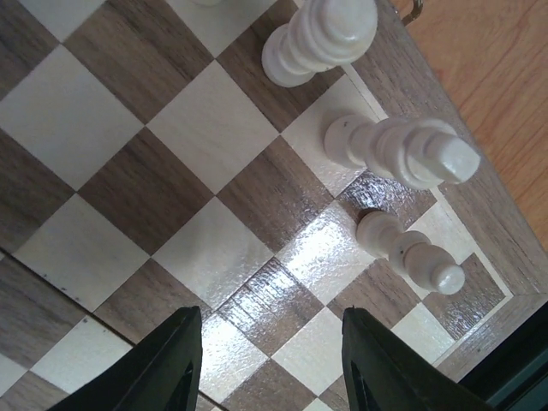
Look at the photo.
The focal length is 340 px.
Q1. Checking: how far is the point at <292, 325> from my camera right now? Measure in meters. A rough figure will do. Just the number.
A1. 0.13

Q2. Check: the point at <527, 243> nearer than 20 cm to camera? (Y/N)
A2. Y

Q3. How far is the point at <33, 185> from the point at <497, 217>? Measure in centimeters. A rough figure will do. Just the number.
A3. 17

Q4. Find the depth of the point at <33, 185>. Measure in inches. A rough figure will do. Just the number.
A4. 4

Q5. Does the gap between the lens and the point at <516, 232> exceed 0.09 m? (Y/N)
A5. Y

